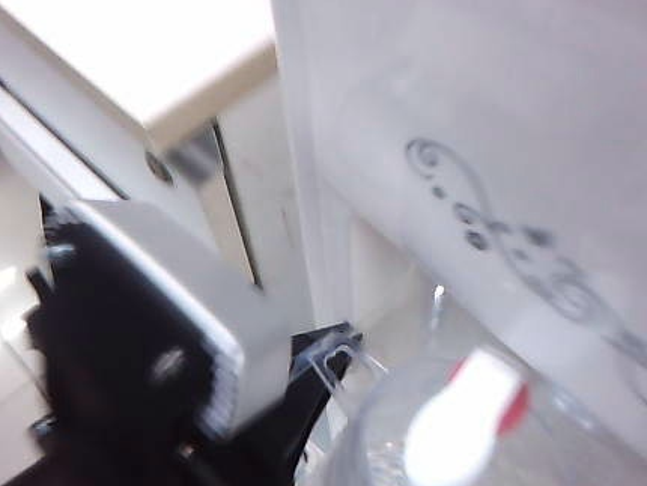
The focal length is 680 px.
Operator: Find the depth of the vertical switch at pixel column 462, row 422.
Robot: Somewhere near 18.4 cm.
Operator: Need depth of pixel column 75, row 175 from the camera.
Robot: Close to 58.5 cm.
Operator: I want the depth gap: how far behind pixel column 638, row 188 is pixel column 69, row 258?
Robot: 5.0 cm more distance.
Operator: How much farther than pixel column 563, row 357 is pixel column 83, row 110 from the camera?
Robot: My estimate is 28.3 cm.
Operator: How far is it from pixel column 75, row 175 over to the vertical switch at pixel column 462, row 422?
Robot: About 48.3 cm apart.
